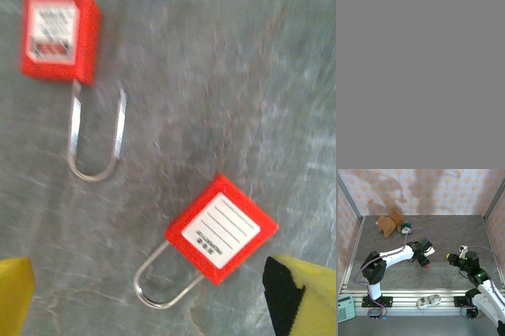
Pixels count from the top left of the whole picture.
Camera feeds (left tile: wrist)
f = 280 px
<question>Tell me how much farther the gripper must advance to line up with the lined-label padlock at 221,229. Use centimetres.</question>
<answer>Something like 4 centimetres.</answer>
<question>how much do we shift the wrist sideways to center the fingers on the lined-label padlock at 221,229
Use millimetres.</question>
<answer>Roughly 39 millimetres right.</answer>
